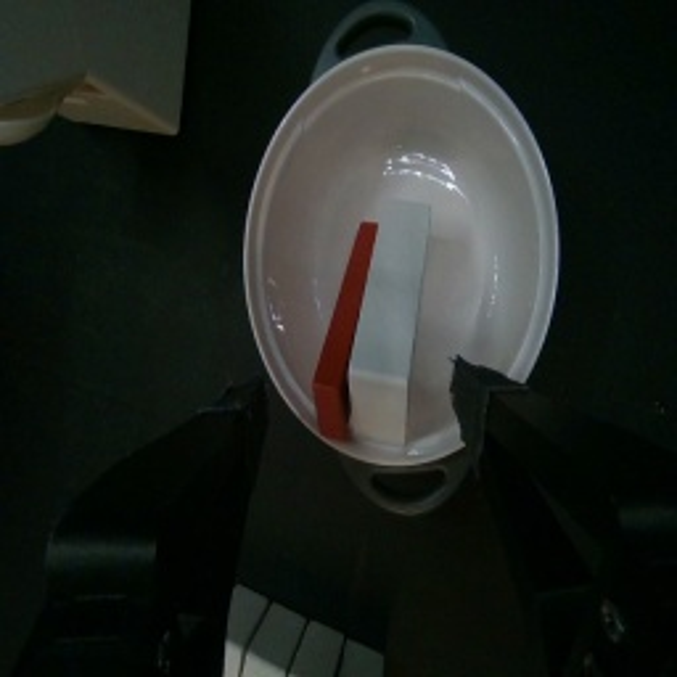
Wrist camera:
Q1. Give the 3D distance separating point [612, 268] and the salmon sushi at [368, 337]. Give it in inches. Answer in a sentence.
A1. The vector from point [612, 268] to the salmon sushi at [368, 337] has a length of 5.1 inches.

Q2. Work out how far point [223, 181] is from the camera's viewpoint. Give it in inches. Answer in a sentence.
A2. Measured from the camera, point [223, 181] is 9.6 inches away.

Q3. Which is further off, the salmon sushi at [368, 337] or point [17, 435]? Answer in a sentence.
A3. In this photo, of the salmon sushi at [368, 337] and point [17, 435], the more distant one is point [17, 435].

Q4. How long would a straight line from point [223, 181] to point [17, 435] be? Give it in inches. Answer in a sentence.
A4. Measured point to point, point [223, 181] and point [17, 435] are 7.9 inches apart.

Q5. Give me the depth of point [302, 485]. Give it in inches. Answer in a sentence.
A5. Measured from the camera, point [302, 485] is 9.9 inches away.

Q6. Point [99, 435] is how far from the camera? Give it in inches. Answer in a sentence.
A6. Point [99, 435] lies at roughly 10.6 inches from the camera.

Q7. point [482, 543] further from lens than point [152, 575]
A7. Yes

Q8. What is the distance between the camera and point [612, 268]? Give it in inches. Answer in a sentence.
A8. Point [612, 268] has a depth from the camera of 8.0 inches.

